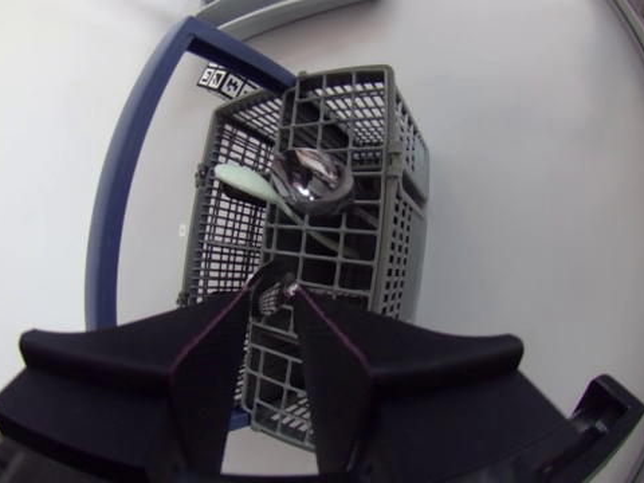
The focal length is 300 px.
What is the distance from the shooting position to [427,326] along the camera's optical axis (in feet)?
0.776

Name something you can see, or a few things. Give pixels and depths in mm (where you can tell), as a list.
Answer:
- grey basket (354, 161)
- pale green utensil (235, 175): 137 mm
- metal spoon (311, 181): 141 mm
- slim metal handle (273, 298)
- black-and-white marker cube (224, 78)

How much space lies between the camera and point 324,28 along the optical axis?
0.319 metres

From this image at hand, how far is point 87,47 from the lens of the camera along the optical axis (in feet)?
1.421

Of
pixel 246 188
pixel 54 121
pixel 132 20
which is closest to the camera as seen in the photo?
pixel 246 188

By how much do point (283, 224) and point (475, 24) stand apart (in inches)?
11.23

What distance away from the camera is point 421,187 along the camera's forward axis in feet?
0.719

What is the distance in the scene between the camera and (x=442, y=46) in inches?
9.63

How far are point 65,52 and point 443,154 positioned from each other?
750 millimetres

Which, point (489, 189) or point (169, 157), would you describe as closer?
point (489, 189)

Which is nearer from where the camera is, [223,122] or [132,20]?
[223,122]

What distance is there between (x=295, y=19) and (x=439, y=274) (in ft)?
1.200

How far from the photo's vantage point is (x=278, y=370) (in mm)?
172

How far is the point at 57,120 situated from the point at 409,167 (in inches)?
26.04

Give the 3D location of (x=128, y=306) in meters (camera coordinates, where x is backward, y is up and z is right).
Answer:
(-0.478, -0.130, -0.356)

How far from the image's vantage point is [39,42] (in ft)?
1.056

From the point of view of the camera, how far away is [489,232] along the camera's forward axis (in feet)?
0.721

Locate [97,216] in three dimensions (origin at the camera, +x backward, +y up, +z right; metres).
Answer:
(-0.092, 0.008, -0.084)
